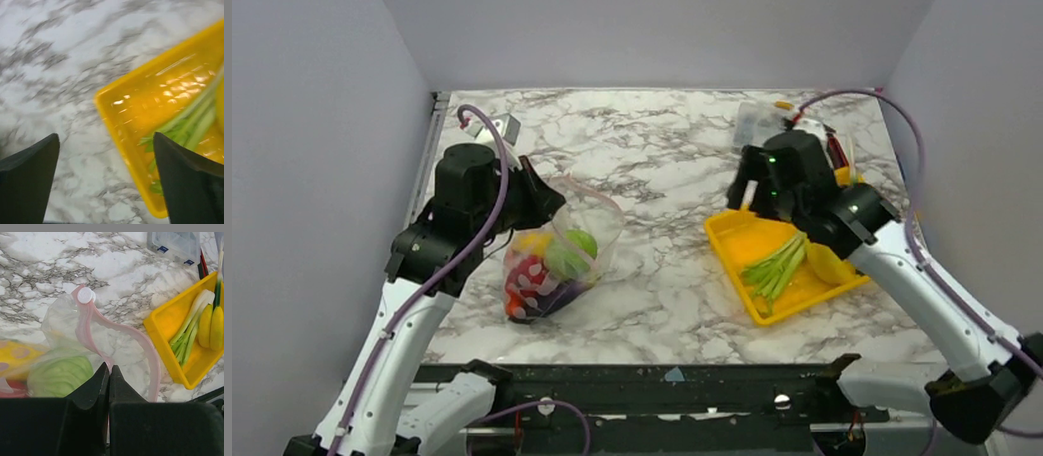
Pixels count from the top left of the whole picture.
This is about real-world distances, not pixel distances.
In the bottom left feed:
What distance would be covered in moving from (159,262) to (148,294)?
13.1 centimetres

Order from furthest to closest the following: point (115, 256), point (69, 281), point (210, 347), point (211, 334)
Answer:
point (210, 347) → point (211, 334) → point (115, 256) → point (69, 281)

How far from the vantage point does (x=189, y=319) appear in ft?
1.93

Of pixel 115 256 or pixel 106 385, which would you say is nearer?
pixel 106 385

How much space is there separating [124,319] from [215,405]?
17.83 inches

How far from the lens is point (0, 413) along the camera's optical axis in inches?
1.29

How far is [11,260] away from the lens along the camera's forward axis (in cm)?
38.9

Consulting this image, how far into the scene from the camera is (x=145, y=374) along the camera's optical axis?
20.10 inches

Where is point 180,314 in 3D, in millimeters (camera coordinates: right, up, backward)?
(228, 97, -602)

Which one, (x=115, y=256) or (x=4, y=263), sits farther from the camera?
(x=115, y=256)

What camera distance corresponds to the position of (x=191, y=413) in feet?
0.10

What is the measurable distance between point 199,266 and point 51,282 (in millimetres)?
557

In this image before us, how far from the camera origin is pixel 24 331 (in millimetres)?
384

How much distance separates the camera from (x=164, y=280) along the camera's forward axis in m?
0.59

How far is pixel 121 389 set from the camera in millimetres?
91

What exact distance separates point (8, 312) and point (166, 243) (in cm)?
49.1

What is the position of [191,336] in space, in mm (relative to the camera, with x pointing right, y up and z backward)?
(254, 23, -577)
